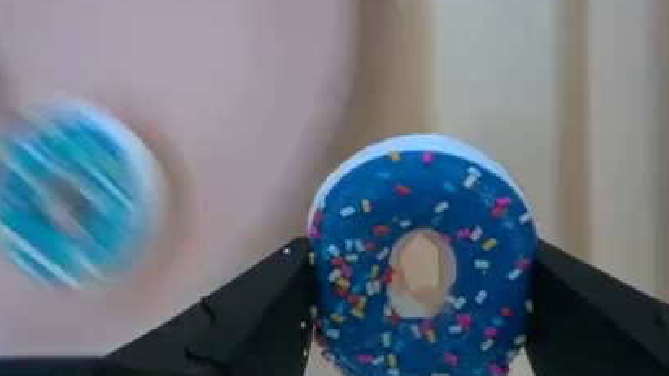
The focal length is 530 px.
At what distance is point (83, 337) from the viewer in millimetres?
157

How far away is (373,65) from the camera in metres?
0.146

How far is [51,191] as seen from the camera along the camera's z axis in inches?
5.65

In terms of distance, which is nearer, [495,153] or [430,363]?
[430,363]

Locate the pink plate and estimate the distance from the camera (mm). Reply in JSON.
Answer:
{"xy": [171, 118], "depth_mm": 150}

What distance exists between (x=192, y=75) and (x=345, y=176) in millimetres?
76

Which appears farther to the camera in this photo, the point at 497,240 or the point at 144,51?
the point at 144,51

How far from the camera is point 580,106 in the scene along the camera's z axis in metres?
0.136

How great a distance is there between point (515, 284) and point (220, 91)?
0.094m

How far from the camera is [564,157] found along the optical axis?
137mm

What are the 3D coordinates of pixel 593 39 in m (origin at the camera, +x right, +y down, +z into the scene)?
(0.069, -0.039, 0.134)

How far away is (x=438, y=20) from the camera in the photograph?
0.142 meters

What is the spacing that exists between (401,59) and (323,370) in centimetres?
9.1

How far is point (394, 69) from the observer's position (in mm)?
145

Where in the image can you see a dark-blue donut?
(419, 272)

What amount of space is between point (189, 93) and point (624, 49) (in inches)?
4.65

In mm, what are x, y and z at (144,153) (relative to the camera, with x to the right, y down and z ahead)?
(-51, -9, 146)

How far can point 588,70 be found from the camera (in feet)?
0.443
